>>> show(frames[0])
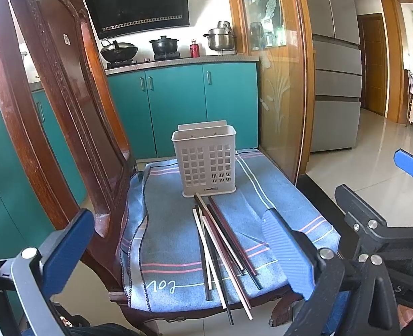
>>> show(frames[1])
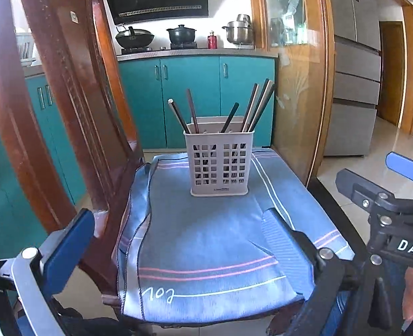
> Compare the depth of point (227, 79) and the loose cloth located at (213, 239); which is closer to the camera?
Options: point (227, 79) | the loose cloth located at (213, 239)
the loose cloth located at (213, 239)
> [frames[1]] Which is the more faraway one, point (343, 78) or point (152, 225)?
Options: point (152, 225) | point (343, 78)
point (343, 78)
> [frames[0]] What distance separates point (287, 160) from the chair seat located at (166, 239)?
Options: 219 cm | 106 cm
106 cm
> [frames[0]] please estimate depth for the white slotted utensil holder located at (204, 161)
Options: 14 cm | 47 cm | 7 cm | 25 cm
47 cm
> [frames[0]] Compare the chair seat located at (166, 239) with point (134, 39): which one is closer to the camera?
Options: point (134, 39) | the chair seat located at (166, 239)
the chair seat located at (166, 239)
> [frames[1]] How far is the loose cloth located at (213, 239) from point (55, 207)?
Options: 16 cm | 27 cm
27 cm
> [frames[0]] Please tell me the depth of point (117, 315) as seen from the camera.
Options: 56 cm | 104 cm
56 cm
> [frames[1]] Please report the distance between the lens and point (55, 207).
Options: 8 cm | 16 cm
16 cm
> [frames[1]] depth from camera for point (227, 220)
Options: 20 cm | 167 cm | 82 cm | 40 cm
40 cm
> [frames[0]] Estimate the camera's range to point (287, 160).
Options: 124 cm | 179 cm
124 cm
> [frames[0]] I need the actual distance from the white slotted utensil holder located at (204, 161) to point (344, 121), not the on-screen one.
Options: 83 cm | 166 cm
166 cm
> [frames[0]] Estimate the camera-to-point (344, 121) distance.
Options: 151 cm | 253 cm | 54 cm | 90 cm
151 cm
